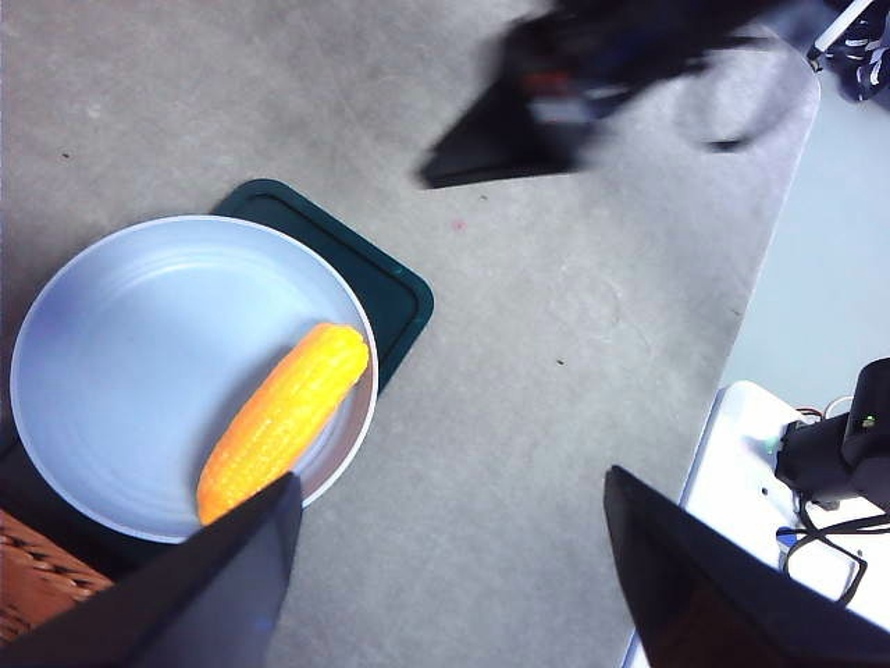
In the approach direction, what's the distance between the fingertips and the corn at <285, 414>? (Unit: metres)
about 0.221 m
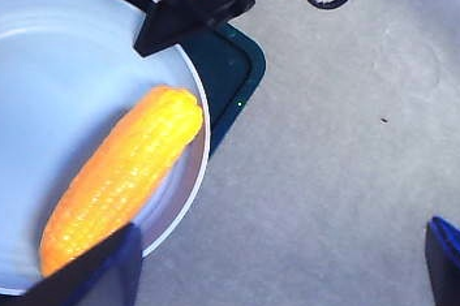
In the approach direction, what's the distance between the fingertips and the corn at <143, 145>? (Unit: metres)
about 0.234 m
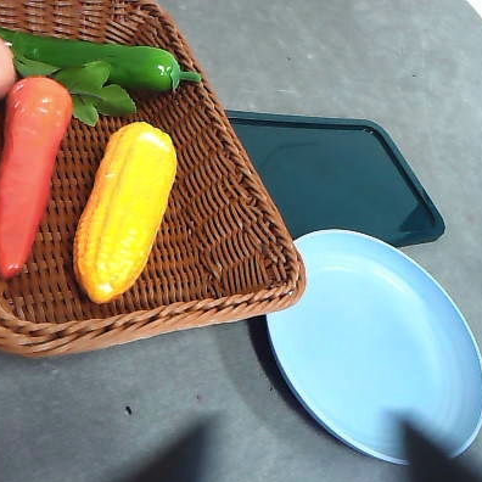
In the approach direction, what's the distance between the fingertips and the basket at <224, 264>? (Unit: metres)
about 0.264 m
